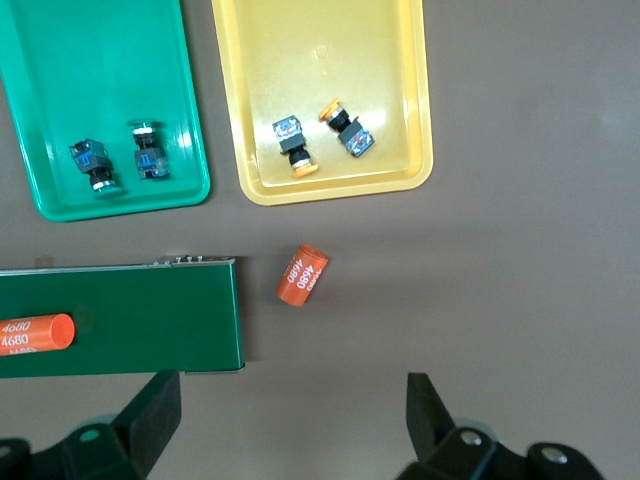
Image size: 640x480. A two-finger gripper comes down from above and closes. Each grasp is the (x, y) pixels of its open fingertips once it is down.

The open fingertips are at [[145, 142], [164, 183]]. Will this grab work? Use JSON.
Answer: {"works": false, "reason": "finger_hits_object"}

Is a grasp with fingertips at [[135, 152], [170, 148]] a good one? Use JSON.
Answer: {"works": true}

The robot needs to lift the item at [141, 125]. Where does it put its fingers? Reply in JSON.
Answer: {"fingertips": [[130, 152], [177, 151]]}

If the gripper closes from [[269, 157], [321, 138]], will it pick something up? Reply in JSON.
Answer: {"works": true}

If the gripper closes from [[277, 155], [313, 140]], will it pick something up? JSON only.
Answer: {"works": true}

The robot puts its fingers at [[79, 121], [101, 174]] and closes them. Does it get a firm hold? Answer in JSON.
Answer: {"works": false, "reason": "finger_hits_object"}

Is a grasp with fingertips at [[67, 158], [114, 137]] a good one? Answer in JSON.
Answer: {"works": true}

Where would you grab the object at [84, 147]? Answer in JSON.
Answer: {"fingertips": [[87, 177], [117, 161]]}

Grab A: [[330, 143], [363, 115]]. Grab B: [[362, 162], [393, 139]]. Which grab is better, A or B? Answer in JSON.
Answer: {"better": "A", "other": "slips"}

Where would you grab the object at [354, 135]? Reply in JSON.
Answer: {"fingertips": [[331, 142], [360, 115]]}

